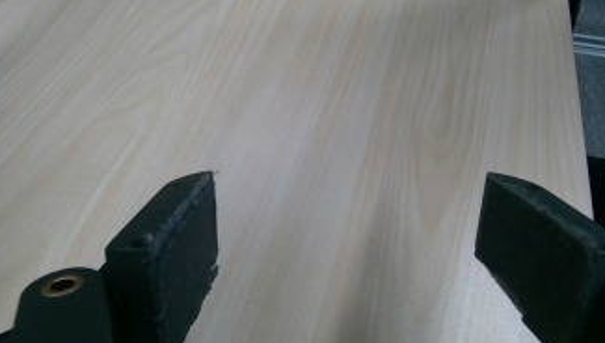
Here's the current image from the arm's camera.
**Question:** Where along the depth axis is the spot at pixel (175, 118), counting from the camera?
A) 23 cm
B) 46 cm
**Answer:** A

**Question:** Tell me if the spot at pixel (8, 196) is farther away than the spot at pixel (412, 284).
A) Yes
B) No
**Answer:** A

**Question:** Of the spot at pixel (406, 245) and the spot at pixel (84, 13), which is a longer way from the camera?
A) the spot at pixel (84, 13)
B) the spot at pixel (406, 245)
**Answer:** A

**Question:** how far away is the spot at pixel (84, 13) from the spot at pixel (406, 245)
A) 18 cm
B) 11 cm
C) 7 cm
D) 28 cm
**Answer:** D

